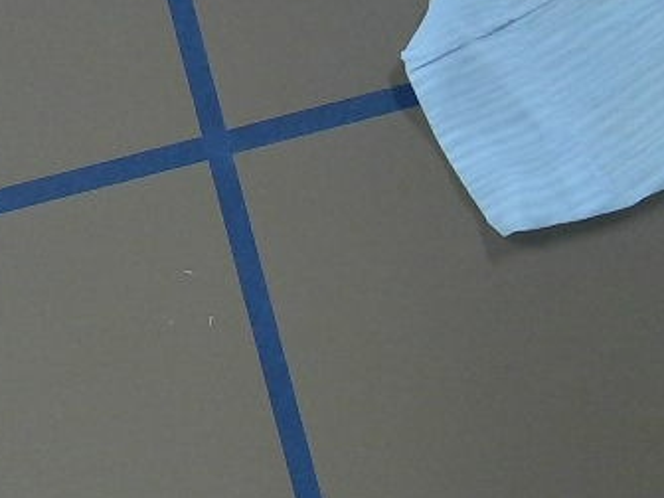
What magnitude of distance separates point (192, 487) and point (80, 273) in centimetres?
9.5

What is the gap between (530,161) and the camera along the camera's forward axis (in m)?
0.37

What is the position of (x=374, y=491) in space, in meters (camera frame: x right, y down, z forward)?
(0.016, 0.094, 0.355)

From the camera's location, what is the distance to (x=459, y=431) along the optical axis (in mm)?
360

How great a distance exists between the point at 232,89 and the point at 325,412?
13.3cm

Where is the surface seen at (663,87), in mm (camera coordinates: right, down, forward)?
(131, -64, 380)

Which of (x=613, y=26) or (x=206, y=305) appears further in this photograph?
(x=613, y=26)

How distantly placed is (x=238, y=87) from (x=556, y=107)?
127 mm

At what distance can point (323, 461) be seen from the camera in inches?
13.99

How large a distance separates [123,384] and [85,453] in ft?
0.10

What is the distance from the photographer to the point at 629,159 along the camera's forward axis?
0.38 metres

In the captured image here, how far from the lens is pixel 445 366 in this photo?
0.36 meters

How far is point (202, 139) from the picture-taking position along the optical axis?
0.37 metres

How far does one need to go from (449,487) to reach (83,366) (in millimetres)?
150

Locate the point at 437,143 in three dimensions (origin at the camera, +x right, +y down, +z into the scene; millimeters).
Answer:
(42, -42, 374)

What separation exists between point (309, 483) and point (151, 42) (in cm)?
18.6

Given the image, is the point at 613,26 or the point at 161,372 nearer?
the point at 161,372

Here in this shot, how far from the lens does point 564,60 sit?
1.244 feet

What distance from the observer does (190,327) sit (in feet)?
1.17

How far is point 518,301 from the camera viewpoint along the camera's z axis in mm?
368
